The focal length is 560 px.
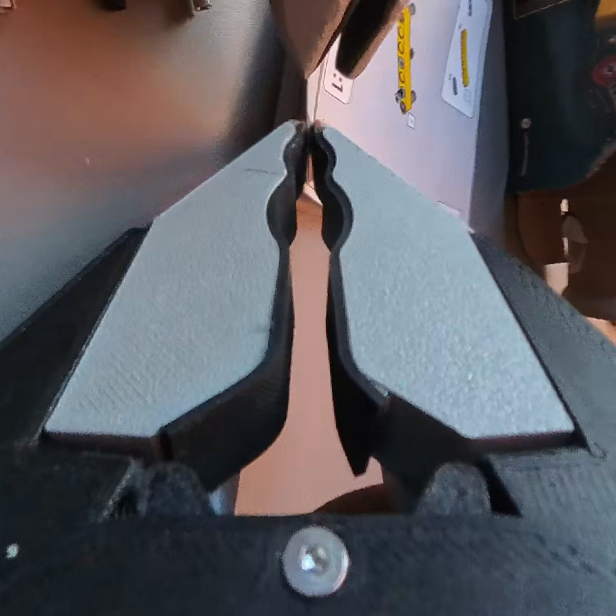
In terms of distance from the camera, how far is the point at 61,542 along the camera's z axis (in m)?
0.058

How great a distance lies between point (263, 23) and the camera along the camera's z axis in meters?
0.148

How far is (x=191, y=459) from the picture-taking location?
0.237 ft

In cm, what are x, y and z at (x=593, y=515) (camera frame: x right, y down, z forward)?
(2.9, 2.0, 6.4)

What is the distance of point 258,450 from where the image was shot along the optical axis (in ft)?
0.268

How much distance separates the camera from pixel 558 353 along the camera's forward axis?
0.078 metres

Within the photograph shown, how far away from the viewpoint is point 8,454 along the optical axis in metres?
0.068

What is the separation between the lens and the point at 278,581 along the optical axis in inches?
2.19

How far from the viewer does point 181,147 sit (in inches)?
5.37

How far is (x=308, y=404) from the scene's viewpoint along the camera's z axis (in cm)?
17.5
